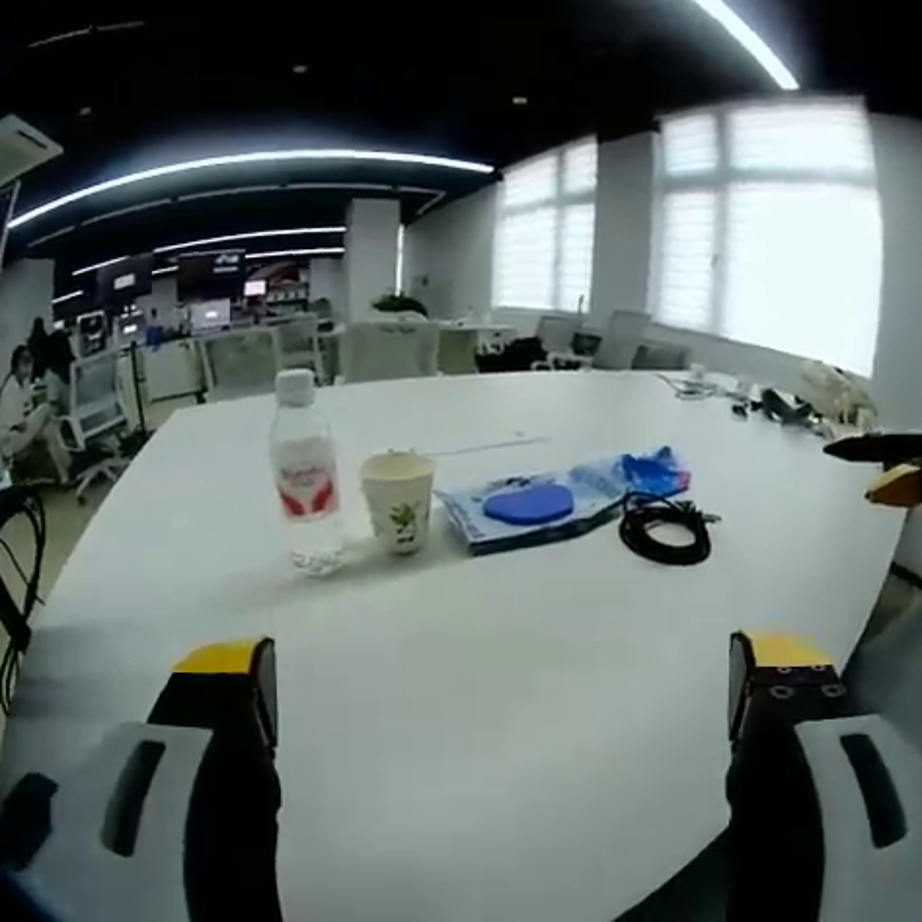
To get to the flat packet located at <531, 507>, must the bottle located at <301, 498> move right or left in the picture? right
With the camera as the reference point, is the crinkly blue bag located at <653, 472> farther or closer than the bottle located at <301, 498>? farther
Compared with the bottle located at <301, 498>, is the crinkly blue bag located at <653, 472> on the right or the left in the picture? right
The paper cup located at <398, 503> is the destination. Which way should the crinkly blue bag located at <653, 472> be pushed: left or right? left
